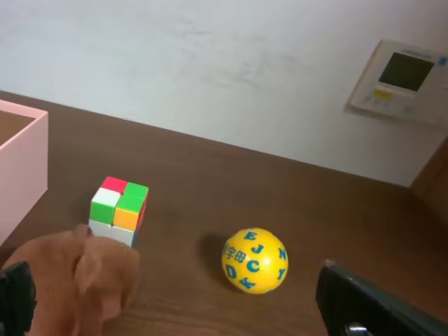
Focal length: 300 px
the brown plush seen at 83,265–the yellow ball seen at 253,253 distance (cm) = 15
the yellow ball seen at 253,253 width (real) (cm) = 6
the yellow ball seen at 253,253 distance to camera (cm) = 28
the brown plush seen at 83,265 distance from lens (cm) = 21
